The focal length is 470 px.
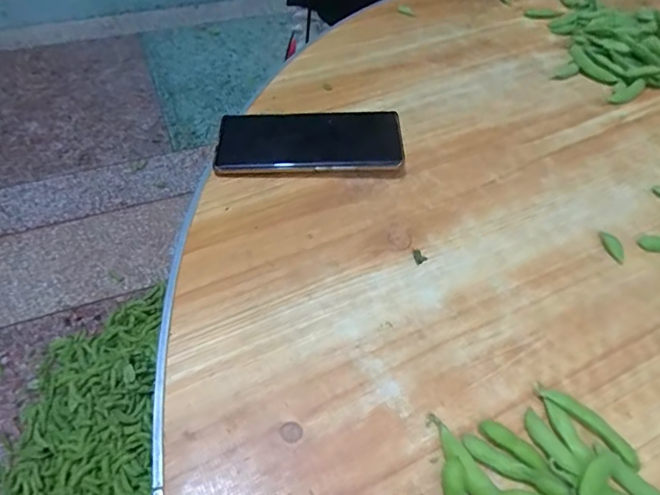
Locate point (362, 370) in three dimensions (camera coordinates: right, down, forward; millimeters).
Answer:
(21, 79, 304)

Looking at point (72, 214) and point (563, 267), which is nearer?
point (563, 267)

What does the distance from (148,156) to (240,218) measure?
1.095 meters

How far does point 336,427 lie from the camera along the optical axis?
282 millimetres

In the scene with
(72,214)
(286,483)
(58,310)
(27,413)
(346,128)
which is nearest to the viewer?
(286,483)

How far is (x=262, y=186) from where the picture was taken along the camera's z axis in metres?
0.402

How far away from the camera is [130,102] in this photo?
140.2cm

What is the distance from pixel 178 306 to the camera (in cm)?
32.8

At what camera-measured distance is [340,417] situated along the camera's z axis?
0.286 metres

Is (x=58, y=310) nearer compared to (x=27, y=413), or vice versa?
(x=27, y=413)

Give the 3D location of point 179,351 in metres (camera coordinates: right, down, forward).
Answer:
(-0.099, 0.069, 0.310)

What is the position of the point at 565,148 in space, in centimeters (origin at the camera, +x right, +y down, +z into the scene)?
(22.1, -9.2, 44.1)

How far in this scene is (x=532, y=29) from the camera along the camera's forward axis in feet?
1.860

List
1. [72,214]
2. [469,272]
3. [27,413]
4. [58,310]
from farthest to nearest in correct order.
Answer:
1. [72,214]
2. [58,310]
3. [27,413]
4. [469,272]

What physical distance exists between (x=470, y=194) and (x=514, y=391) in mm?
171

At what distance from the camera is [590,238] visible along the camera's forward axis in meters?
0.375

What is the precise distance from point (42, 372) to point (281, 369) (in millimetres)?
928

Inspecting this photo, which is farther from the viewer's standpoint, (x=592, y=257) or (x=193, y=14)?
(x=193, y=14)

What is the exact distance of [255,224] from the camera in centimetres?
37.8

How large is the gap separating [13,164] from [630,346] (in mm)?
1422

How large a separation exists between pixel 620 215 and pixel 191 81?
138.3 cm

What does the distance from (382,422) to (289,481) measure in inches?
2.48

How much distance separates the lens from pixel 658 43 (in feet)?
1.612
